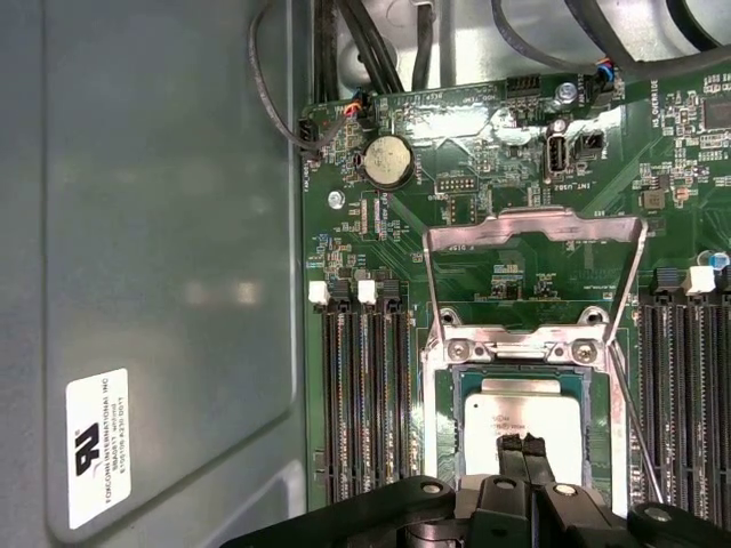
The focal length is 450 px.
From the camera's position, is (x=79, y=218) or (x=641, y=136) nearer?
(x=79, y=218)

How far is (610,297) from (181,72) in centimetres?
14.5

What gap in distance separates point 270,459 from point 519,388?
0.088 meters

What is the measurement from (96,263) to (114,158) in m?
0.023

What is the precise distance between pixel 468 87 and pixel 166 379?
136mm

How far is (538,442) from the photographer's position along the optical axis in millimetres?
140

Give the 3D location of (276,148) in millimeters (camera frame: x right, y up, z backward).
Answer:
(-31, 48, -162)

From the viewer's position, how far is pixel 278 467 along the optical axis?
159mm

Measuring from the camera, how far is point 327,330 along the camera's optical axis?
0.170 metres

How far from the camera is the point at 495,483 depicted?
0.366 feet

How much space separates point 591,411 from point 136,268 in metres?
0.146

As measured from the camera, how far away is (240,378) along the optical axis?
0.139 metres

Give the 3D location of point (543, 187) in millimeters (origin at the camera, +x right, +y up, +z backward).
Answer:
(61, 32, -153)

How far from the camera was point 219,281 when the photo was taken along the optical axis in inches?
5.12

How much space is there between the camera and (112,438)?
3.59 inches

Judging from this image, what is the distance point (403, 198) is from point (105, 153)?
10.0cm

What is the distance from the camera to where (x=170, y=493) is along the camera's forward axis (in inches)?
4.24

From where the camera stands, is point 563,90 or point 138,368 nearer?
point 138,368

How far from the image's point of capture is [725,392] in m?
0.145

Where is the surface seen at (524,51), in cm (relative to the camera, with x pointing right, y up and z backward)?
(5.8, 8.3, -16.0)

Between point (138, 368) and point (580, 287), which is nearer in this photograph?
point (138, 368)
